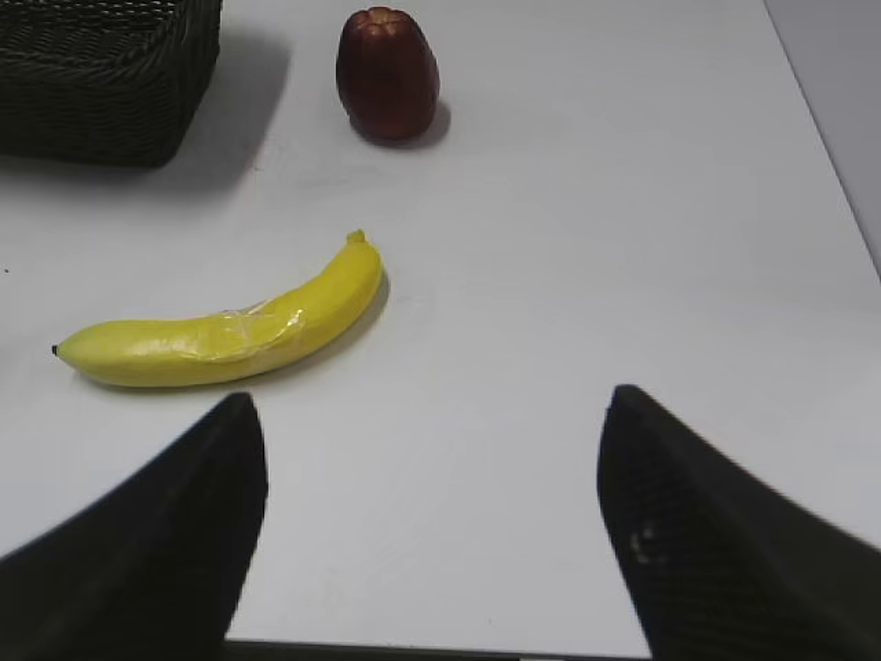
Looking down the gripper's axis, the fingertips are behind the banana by 21.0 centimeters.
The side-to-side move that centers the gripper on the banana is 10.3 centimeters left.
